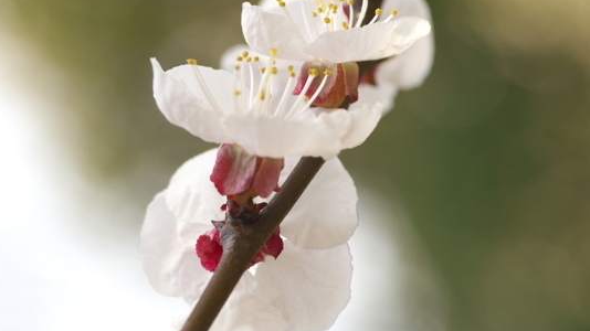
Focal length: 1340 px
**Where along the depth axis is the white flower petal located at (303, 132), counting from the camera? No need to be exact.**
The depth is 16 cm.

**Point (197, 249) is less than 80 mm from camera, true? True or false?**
false

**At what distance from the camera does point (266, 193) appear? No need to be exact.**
Looks like 17 cm.

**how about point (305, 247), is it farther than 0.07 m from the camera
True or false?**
true

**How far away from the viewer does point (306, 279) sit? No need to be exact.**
Looks like 19 cm.

